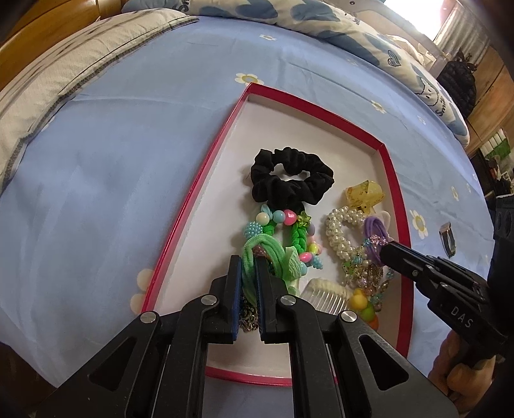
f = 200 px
Input: Do you think the black scrunchie or the shallow red-rimmed box is closer to the camera?
Output: the black scrunchie
Input: Any idea how wide the black scrunchie is? Roughly is fine.
Output: 7 centimeters
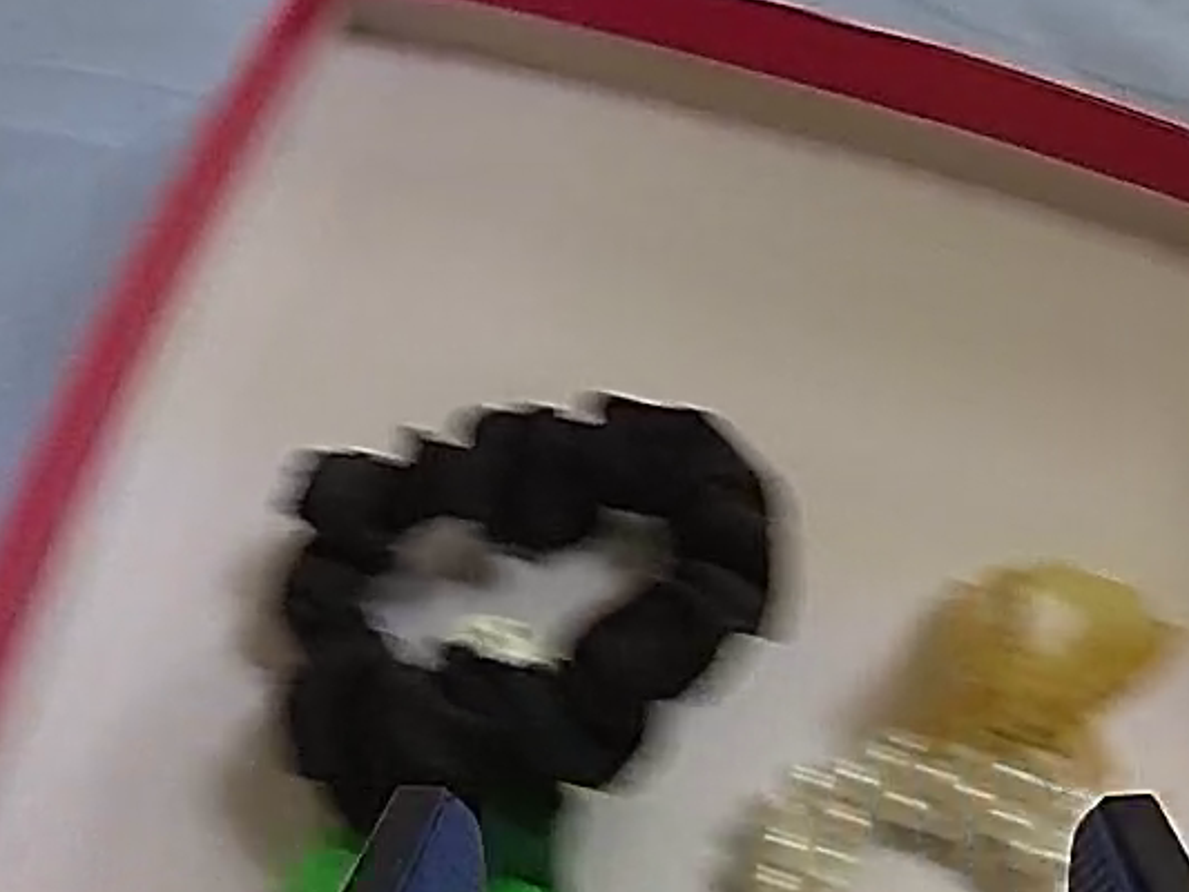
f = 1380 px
Input: Any idea how wide the ruffled black fabric scrunchie is? Roughly is fine.
Output: 7 centimeters
